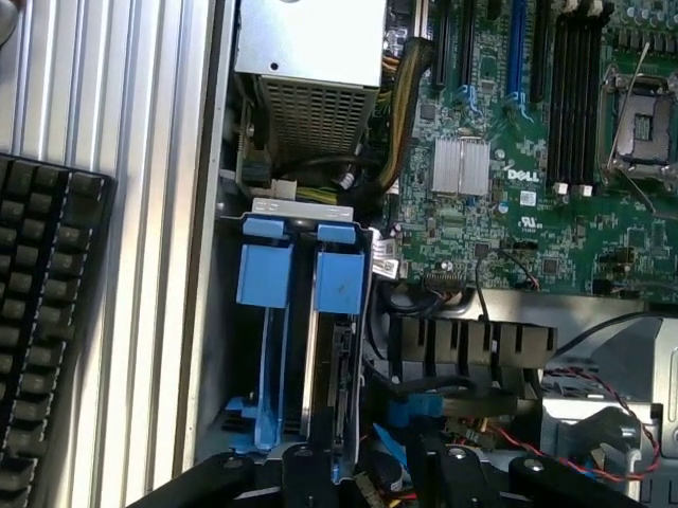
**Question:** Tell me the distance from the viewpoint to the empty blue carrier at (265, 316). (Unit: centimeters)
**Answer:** The depth is 20.5cm.

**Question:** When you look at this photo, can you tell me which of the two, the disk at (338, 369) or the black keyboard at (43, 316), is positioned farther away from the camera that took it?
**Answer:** The black keyboard is the farther one.

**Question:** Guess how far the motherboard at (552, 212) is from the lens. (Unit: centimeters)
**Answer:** The camera is 33.2cm from the motherboard at (552, 212).

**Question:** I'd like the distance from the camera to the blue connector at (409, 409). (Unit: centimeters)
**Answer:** It's about 20.3cm away.

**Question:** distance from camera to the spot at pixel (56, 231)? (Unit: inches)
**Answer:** I'd say 11.6in.

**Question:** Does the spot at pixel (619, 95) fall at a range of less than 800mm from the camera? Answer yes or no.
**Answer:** yes

